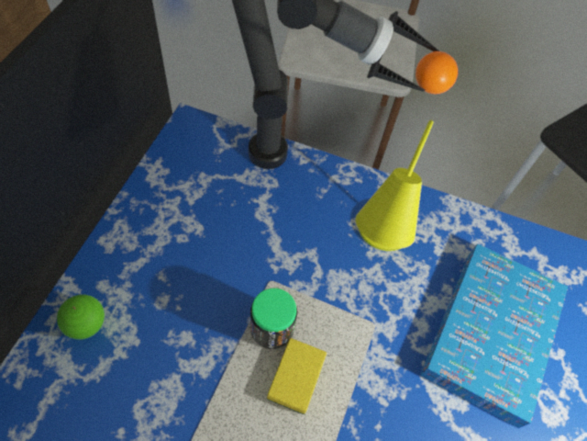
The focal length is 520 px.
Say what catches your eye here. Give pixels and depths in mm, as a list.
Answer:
- jar (272,318): 902 mm
- sponge (296,376): 930 mm
- box (497,335): 978 mm

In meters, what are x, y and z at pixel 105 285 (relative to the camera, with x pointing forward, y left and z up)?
(1.026, 0.370, -0.127)

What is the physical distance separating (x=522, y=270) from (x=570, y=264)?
15.4 centimetres

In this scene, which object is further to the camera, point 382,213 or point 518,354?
point 518,354

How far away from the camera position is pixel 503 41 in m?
2.54

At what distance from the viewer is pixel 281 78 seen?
104.0 centimetres

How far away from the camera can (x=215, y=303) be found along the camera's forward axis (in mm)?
1023

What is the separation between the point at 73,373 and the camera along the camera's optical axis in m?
0.94

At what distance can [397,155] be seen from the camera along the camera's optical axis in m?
2.12

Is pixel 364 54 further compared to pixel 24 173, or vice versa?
pixel 364 54

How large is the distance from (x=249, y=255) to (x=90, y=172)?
366 millimetres

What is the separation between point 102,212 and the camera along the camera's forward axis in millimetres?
1174

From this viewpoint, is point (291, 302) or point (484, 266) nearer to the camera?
point (291, 302)

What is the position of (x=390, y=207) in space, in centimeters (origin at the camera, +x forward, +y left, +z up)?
(70.5, -13.0, 1.8)

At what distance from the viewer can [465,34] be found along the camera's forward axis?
8.342 ft

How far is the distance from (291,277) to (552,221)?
4.509 ft

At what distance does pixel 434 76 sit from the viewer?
96.8cm

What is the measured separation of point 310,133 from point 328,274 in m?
1.17
